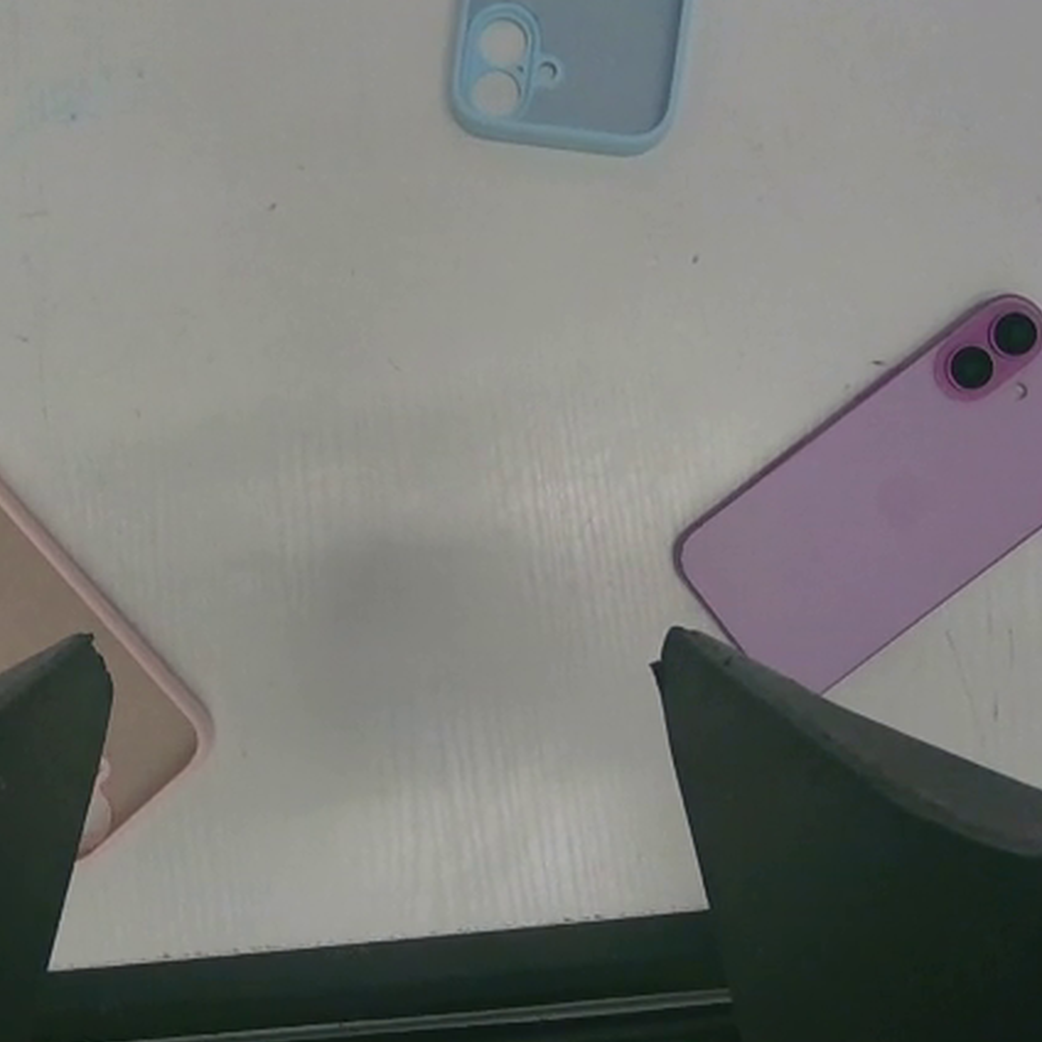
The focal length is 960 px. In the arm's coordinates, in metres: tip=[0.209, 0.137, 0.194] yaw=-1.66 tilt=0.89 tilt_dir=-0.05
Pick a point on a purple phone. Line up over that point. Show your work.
Purple phone: at (991, 431)
Going straight down, the gripper lands at: (414, 595)
Gap right in the picture ~ 0.192 m
Gap up in the picture ~ 0.054 m
Picture right, in the arm's axes = (cos(yaw), sin(yaw)) = (cos(-1.66), sin(-1.66)) = (-0.089, -0.996)
Picture up, in the arm's axes = (-sin(yaw), cos(yaw)) = (0.996, -0.089)
Move = gap right * picture right + gap up * picture up = 0.192 * (-0.089, -0.996) + 0.054 * (0.996, -0.089) = (0.037, -0.196) m
Target = tip + move = (0.209, 0.137) + (0.037, -0.196) = (0.246, -0.059) m
Length of the move = sqrt(0.037**2 + (-0.196)**2) = 0.199 m
Lined up before moving (within 0.02 m)? 0.199 >= 0.02, so no
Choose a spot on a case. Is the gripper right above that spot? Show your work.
Case: at (588, 74)
Going straight down, the gripper lands at: (414, 595)
Gap right in the picture ~ 0.060 m
Gap up in the picture ~ 0.176 m
Picture right, in the arm's axes = (cos(yaw), sin(yaw)) = (cos(-1.66), sin(-1.66)) = (-0.089, -0.996)
Picture up, in the arm's axes = (-sin(yaw), cos(yaw)) = (0.996, -0.089)
Move = gap right * picture right + gap up * picture up = 0.060 * (-0.089, -0.996) + 0.176 * (0.996, -0.089) = (0.170, -0.075) m
Target = tip + move = (0.209, 0.137) + (0.170, -0.075) = (0.379, 0.062) m
Length of the move = sqrt(0.170**2 + (-0.075)**2) = 0.186 m
Lined up (within 0.02 m)? 0.186 >= 0.02, so no
